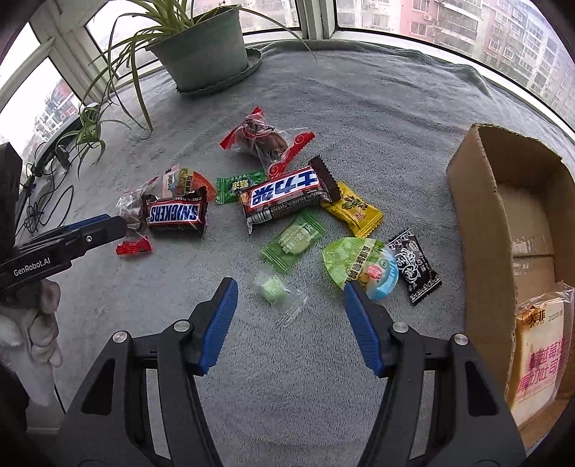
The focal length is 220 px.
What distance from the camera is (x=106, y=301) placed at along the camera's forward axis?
0.167 m

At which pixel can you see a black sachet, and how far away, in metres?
[417,266], 0.131 metres

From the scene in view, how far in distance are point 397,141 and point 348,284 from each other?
15.6 cm

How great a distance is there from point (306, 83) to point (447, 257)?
0.253 metres

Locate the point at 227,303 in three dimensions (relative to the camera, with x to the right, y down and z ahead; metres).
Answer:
(-0.029, 0.036, 0.098)

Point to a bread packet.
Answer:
(539, 348)

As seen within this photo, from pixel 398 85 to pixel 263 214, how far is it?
0.251 meters

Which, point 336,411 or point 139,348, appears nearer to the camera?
point 139,348

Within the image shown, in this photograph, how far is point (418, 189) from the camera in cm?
16.2

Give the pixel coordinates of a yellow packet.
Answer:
(354, 212)

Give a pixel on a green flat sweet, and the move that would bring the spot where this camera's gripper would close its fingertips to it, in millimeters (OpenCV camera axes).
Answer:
[293,244], offset (2, -24, 28)

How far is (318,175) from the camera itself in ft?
0.541

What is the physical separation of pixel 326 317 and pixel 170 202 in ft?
0.496

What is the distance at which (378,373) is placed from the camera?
0.197 ft

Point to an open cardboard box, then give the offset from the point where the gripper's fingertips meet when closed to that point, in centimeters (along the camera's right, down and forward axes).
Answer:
(478, 201), offset (12.6, -5.3, -2.2)

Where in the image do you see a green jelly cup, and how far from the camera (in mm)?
(359,264), 129 mm

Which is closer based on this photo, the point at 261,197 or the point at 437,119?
the point at 261,197

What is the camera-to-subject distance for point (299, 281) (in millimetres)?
150

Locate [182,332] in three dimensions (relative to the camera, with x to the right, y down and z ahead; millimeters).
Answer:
(-39, 39, 69)

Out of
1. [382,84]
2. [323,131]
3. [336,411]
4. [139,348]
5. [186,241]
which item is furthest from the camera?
[382,84]

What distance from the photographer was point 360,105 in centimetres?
21.1

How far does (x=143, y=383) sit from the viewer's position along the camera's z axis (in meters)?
0.054

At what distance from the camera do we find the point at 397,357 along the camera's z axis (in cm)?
6.0
